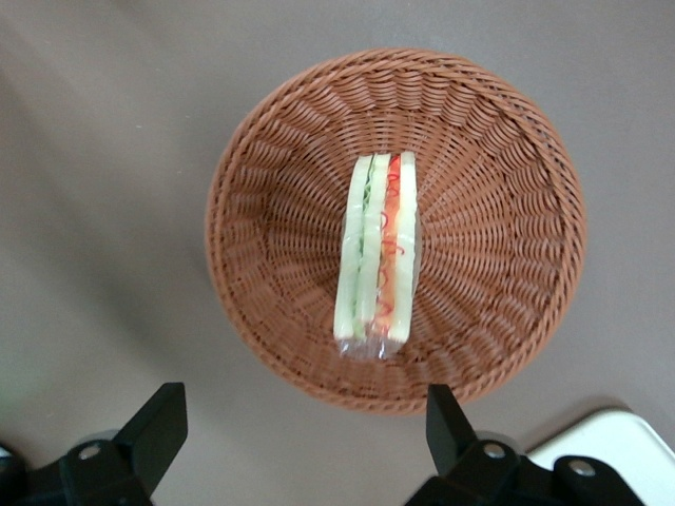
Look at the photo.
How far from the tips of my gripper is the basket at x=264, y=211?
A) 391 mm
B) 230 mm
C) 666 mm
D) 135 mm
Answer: B)
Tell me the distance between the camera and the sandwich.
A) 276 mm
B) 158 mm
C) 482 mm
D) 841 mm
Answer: A)
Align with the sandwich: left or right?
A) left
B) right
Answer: B)
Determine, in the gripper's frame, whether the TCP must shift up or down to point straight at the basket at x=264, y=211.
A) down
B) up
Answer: B)
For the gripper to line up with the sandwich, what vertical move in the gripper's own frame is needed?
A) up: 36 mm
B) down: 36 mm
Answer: A)
